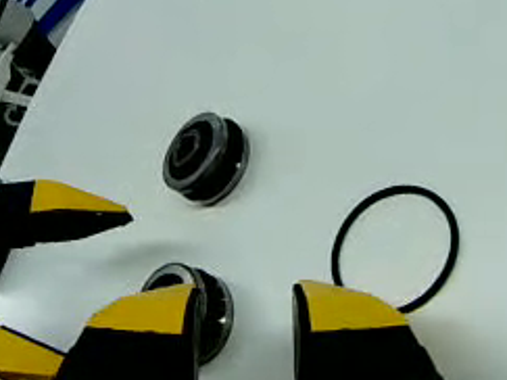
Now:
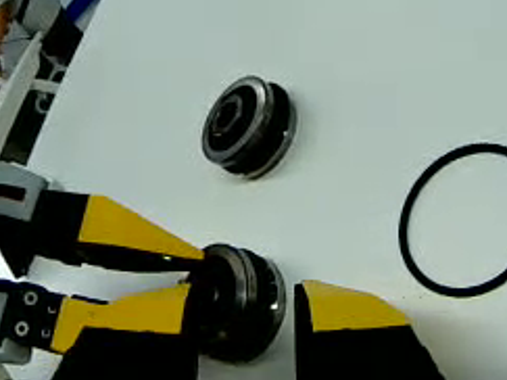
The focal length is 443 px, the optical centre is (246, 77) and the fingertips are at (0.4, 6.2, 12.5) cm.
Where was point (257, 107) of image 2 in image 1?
[213, 141]
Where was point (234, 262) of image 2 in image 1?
[188, 279]
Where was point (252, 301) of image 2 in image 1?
[204, 315]
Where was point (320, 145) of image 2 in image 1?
[269, 175]
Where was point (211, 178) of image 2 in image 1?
[170, 203]
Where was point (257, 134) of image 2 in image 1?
[213, 166]
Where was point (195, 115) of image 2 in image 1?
[157, 146]
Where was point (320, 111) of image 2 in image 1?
[270, 144]
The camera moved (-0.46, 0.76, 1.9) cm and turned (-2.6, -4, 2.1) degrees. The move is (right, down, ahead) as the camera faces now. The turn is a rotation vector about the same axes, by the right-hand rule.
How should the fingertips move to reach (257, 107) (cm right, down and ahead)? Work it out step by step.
Match in image 1: (213, 141)
Lens distortion: small
Corrected for the turn = (213, 141) rotated by (2.6, 4, -2.1) degrees = (246, 121)
Shift in y = 121 − 107 = 14 px
Pixels from centre = 121 − 77 = 44 px
Depth = (focal length × move down − pixels from centre × move ahead) / shift = (443 × 0.76 − 44 × 1.9) / 14 = (336.68 − 83.6) / 14 = 253.08 / 14 = 18.1 cm
Right of the camera = (x − centre x) × depth / focal length = (257 − 246) × 18.1 / 443 = 0.4 cm
Down from the camera = (y − centre y) × depth / focal length = (107 − 77) × 18.1 / 443 = 1.2 cm
From the fingertips = (right, down, depth) − fingertips = (0.4, 1.2, 18.1) − (0.4, 6.2, 12.5) = (0.0, -5.0, 5.6) cm
Between the fingers? no
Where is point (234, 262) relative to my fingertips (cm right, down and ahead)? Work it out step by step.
Match in image 1: (188, 279)
Lens distortion: too large to triangulate
Estimated depth ≈ 13.9 cm
Right of the camera ≈ -0.4 cm
Down from the camera ≈ 6.2 cm
From the fingertips = (right, down, depth) − fingertips = (-0.4, 6.2, 13.9) − (0.4, 6.2, 12.5) = (-0.8, 0.0, 1.4) cm
Between the fingers? maybe
